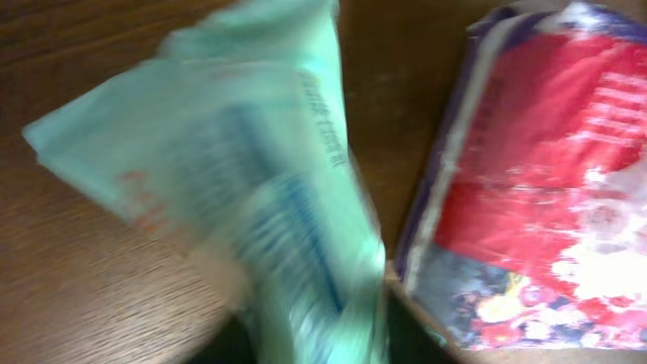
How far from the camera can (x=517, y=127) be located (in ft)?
0.337

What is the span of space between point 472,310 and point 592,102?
0.261ft

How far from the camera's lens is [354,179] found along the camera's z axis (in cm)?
15.3

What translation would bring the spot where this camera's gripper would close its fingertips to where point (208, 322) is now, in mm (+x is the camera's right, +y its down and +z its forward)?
(-58, 37, 71)

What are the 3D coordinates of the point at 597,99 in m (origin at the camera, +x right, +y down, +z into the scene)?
(0.083, -0.025, 0.098)

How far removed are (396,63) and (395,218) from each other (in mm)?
73

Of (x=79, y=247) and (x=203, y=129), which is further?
(x=79, y=247)

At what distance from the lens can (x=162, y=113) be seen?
117 millimetres

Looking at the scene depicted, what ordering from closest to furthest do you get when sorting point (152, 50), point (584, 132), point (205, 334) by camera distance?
point (584, 132) → point (152, 50) → point (205, 334)

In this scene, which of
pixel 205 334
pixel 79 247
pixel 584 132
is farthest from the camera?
pixel 205 334

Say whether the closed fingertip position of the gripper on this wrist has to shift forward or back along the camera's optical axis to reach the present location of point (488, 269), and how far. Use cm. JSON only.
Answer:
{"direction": "forward", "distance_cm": 1.9}

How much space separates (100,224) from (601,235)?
0.623ft

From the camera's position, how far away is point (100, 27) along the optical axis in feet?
0.381

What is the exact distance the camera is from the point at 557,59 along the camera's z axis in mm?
95

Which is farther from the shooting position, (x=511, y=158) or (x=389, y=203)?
(x=389, y=203)

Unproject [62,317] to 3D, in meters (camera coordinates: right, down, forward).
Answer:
(-0.122, 0.063, 0.151)

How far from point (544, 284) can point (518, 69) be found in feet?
0.244

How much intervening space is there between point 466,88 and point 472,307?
0.260 feet

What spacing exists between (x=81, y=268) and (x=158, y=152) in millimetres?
73

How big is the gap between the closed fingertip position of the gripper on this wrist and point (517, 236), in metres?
0.069

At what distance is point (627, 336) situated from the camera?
132mm

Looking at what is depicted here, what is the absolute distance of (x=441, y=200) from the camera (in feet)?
0.408

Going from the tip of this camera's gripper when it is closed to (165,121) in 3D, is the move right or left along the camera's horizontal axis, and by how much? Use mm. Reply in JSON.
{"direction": "left", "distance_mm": 56}

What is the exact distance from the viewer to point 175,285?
15.6cm

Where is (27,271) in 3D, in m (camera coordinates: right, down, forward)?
(-0.128, 0.038, 0.141)

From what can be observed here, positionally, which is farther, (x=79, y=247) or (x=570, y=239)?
(x=79, y=247)

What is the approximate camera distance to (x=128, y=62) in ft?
0.399
